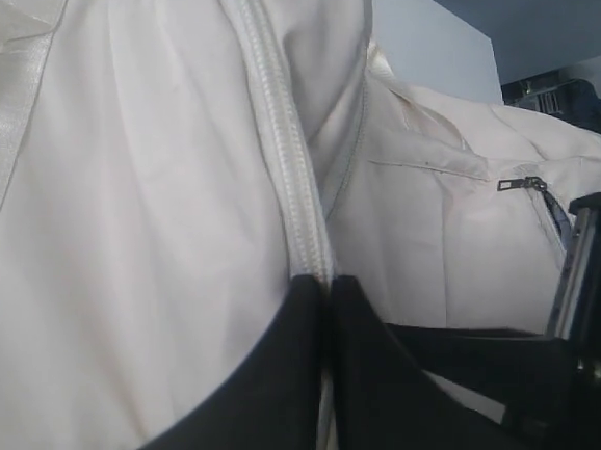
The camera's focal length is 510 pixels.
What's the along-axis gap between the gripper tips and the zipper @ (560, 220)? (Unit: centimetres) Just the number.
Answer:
24.8
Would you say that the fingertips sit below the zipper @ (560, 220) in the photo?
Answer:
Yes
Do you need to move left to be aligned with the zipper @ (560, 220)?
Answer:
No
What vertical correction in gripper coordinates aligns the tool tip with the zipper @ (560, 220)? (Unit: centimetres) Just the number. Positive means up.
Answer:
-9.3
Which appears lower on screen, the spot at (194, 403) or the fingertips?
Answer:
The spot at (194, 403)
